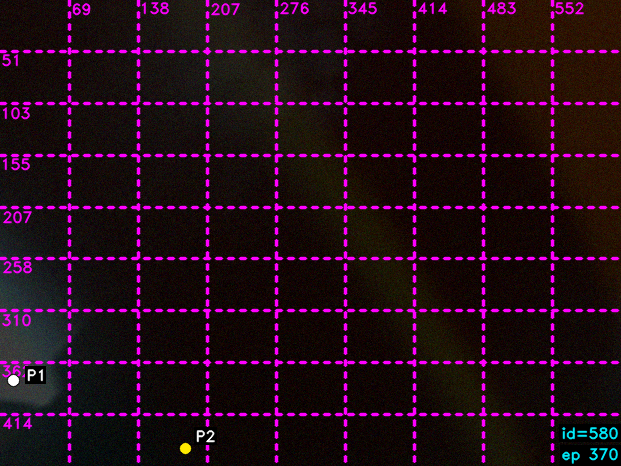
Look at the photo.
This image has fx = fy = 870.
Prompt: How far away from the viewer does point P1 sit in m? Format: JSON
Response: {"estimate_m": 0.241}

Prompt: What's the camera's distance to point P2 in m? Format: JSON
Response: {"estimate_m": 0.077}

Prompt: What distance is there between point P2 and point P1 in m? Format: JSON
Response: {"estimate_m": 0.177}

